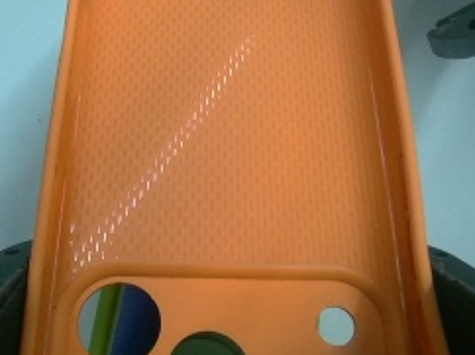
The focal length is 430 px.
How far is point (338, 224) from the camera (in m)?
0.087
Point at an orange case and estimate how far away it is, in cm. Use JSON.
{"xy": [230, 191], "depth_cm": 8.9}
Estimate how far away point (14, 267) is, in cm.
7.7
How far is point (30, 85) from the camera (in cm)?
18.3
